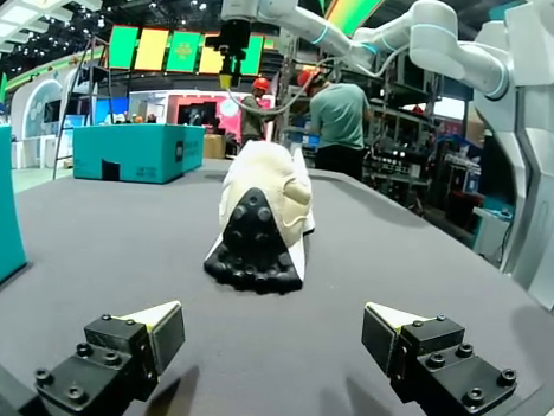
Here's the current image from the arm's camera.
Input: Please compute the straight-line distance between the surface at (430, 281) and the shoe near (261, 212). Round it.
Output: 21 centimetres
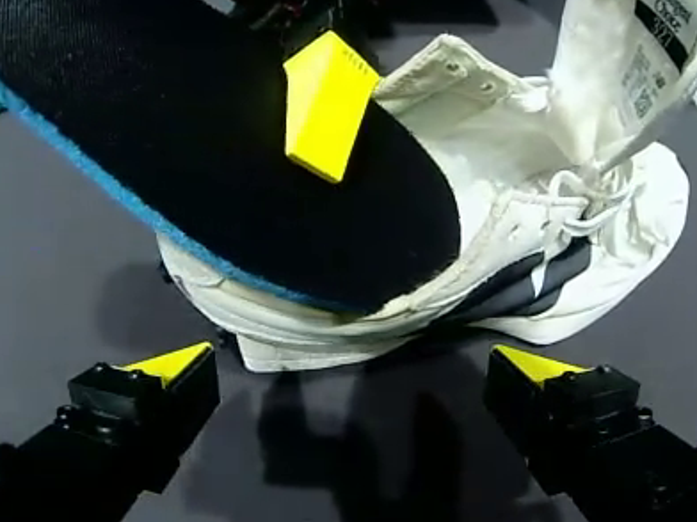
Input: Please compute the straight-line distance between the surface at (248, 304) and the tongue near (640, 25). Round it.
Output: 17 centimetres
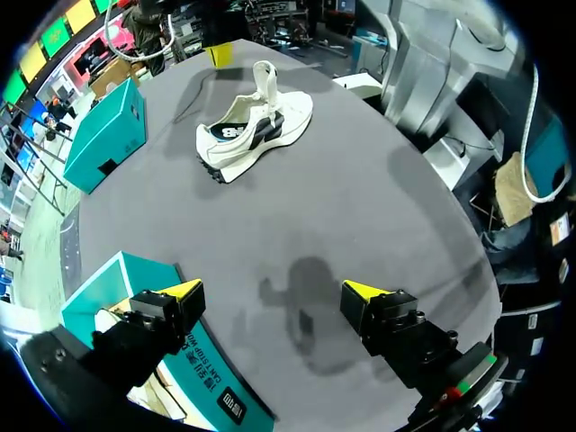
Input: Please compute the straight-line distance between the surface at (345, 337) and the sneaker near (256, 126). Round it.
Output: 39 centimetres
